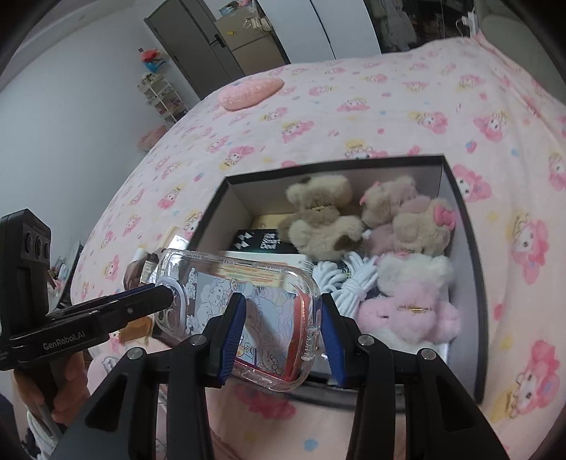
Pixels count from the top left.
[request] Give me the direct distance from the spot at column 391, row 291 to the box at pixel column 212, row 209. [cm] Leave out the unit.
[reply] 23.7
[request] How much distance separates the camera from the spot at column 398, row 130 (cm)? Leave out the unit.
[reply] 34.8
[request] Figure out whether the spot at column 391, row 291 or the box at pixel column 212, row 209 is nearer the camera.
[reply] spot at column 391, row 291
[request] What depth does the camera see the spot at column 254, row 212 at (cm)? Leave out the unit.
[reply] 35.6
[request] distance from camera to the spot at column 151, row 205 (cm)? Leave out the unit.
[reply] 59.1
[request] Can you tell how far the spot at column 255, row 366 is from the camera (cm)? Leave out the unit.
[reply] 11.6
